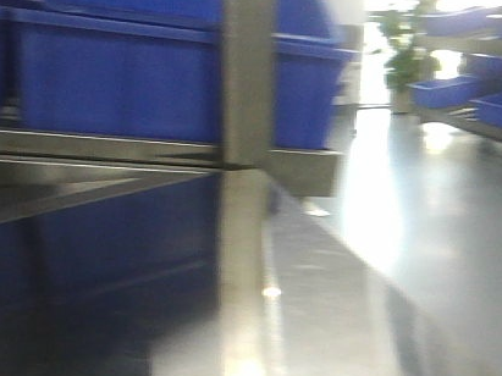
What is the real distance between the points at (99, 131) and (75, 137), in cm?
4.3
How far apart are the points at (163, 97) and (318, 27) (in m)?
0.322
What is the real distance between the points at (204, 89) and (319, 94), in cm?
17.6
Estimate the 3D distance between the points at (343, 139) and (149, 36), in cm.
32.3
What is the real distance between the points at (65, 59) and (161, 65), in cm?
12.6
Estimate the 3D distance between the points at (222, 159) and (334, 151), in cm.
18.4
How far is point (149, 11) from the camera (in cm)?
111.1
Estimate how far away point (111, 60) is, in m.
0.807
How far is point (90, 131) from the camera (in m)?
0.816
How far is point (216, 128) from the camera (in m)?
0.870
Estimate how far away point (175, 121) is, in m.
0.850
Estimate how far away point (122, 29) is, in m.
0.783
